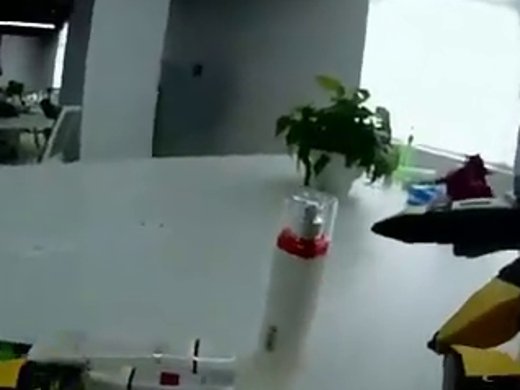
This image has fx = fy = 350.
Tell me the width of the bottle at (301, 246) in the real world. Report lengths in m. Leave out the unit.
0.044
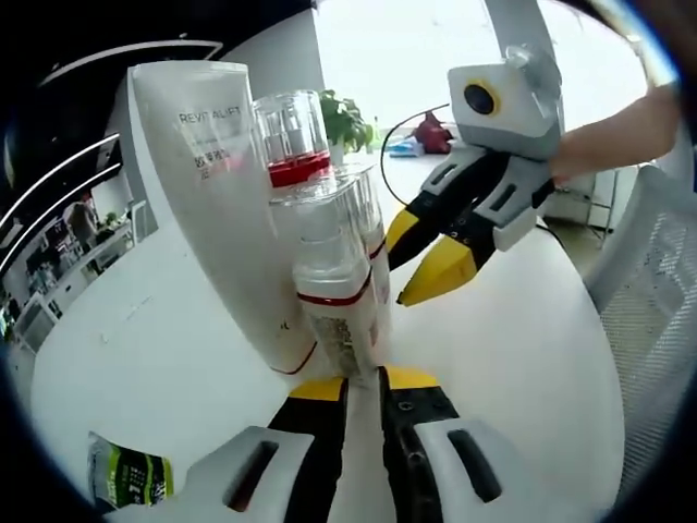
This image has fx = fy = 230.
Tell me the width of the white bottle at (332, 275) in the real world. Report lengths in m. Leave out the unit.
0.029
